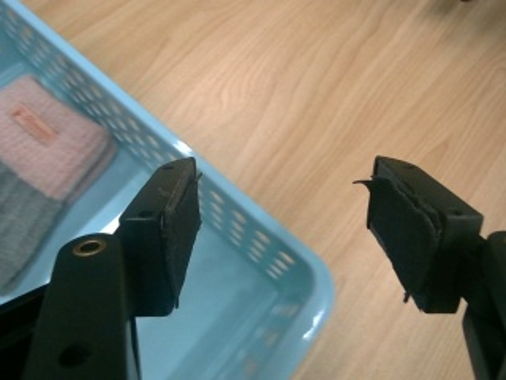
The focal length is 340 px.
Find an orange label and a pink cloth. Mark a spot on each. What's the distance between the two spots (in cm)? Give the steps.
Orange label: pixel (26, 117), depth ≈ 21.3 cm
Pink cloth: pixel (54, 146), depth ≈ 21.3 cm
Difference across the image ≈ 2.6 cm
Depth difference = 21.3 − 21.3 = 0.0 cm
Distance = √(difference across the image² + depth difference²) = √(2.6² + 0.0²) = 2.6 cm
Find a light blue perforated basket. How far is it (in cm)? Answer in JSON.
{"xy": [237, 334], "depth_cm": 21.0}
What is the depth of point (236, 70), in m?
0.28
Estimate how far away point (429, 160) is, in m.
0.27
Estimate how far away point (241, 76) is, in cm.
28.2
